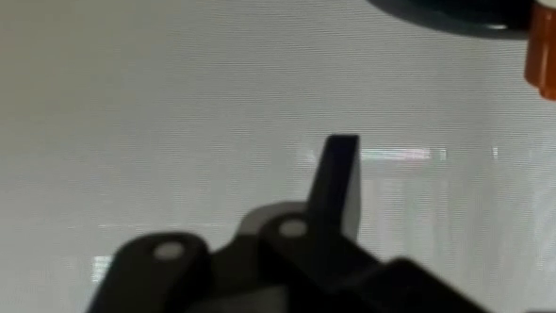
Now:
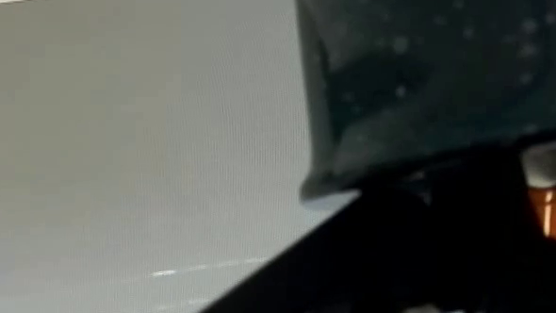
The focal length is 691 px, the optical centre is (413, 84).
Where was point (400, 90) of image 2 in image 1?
out of view
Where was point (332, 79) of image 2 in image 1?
out of view
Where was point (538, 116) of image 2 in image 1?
out of view
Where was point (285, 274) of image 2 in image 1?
on the gripper
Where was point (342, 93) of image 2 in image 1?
out of view
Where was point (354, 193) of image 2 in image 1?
on the gripper
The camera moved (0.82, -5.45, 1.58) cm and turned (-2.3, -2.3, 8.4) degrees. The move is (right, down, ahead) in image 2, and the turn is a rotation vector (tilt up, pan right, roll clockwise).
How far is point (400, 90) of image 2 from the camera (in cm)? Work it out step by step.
In image 1: out of view, so can't triangulate
Depth ≈ 10.2 cm
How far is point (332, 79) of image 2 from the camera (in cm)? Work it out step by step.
In image 1: out of view, so can't triangulate
Depth ≈ 11.5 cm
